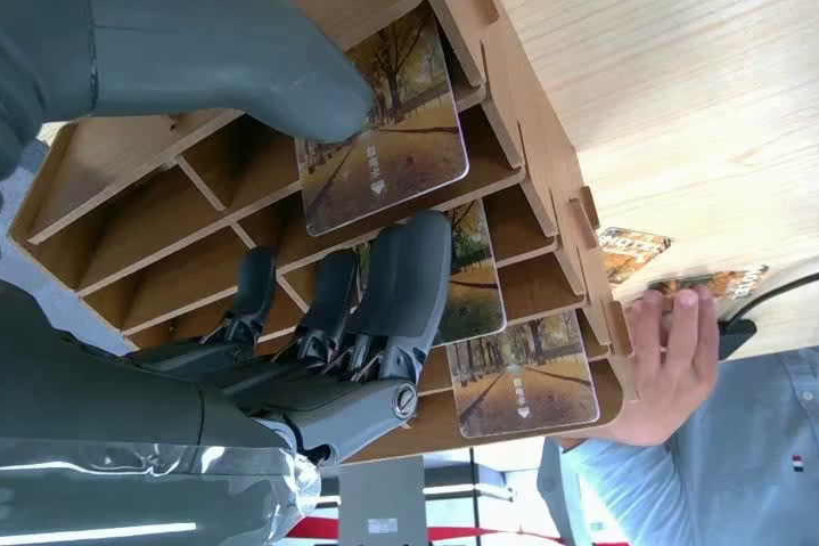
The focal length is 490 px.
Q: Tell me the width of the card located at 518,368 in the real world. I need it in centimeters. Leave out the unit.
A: 5.1
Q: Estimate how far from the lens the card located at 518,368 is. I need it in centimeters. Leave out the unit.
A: 18.3
